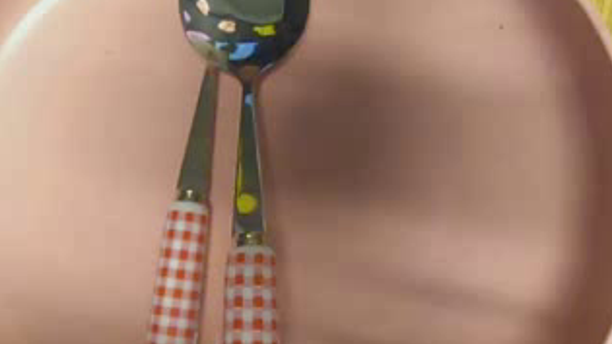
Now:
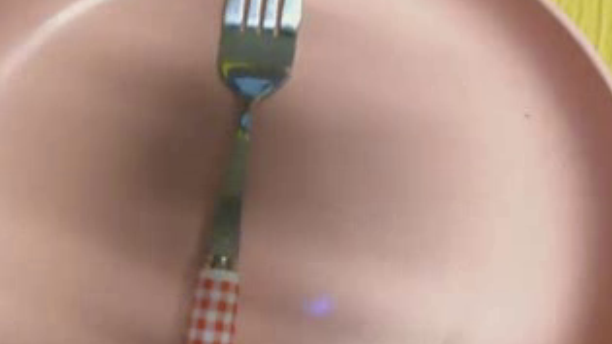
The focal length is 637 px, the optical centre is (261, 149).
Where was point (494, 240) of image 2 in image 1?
[485, 166]
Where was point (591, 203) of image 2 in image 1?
[585, 121]
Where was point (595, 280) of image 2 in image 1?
[597, 201]
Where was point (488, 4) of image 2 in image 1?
out of view
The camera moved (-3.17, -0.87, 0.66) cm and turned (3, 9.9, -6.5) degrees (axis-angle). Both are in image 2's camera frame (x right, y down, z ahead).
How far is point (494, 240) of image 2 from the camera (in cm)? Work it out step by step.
Match in image 1: (485, 166)
Lens distortion: too large to triangulate
Depth by eye: about 15.5 cm
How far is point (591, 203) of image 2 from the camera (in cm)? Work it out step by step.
Match in image 1: (585, 121)
Lens distortion: too large to triangulate
Depth by eye: about 15.3 cm
